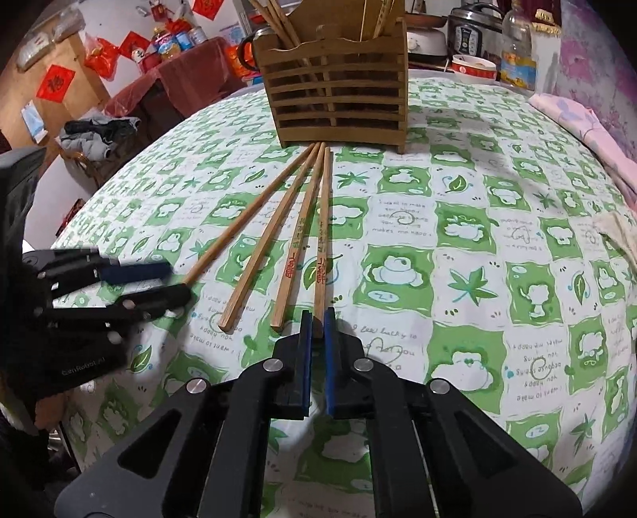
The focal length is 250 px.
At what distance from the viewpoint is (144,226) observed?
0.220 metres

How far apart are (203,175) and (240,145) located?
7.1 cm

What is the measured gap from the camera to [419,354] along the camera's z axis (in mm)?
105

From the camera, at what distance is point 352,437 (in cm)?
8.6

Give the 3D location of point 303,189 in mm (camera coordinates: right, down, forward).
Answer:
(-13, -55, 203)

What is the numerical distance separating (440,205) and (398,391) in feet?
0.467

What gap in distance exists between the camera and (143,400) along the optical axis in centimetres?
10.4

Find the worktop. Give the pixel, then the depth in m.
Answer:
[477,279], 0.122 m

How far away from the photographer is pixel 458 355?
0.100 meters

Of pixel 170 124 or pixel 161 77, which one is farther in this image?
pixel 170 124

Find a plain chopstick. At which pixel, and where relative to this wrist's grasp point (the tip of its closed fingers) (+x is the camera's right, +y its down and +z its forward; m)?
(264, 247), offset (-0.038, -0.042, 0.036)

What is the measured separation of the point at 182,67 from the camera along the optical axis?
115.8 centimetres

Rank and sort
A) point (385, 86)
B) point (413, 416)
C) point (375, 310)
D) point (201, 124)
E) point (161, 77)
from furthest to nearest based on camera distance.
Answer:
point (161, 77) > point (201, 124) > point (385, 86) > point (375, 310) > point (413, 416)

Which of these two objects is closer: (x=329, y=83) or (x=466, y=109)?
(x=329, y=83)

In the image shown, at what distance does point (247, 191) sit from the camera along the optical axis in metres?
0.216

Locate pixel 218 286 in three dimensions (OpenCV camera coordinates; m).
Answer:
(-0.067, 0.021, 0.153)

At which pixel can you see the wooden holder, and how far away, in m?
[339,99], 0.200 m

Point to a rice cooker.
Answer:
[471, 28]

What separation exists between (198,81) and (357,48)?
6.275 feet

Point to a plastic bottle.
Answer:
(517, 52)

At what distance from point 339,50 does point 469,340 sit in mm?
237

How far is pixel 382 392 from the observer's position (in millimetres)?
63
